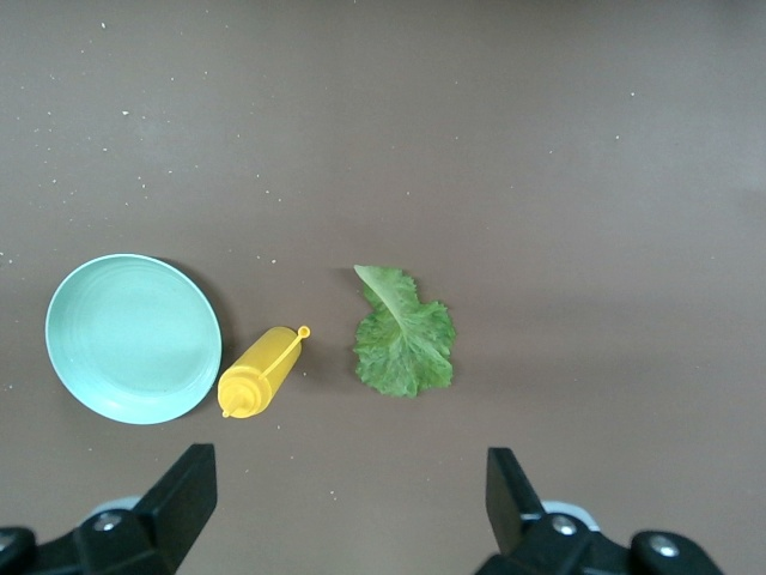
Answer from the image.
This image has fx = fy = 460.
> If image x increased to the left instead, would the x of the yellow squeeze bottle located at <248, 386> minus the x of the leaf be positive or negative?
positive
> Would moving the gripper rightward in the image take it from the leaf toward the yellow squeeze bottle located at <248, 386>?
no
